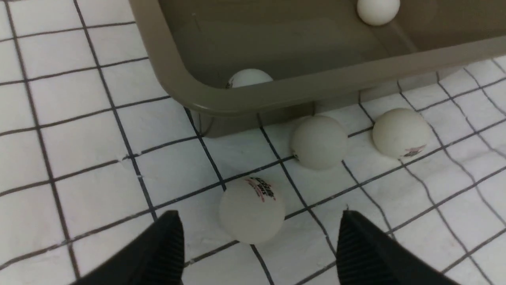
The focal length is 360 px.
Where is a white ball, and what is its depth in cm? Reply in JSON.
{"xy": [252, 204], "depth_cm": 21.9}
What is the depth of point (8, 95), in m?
0.255
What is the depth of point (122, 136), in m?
0.259
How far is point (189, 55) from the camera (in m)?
0.300
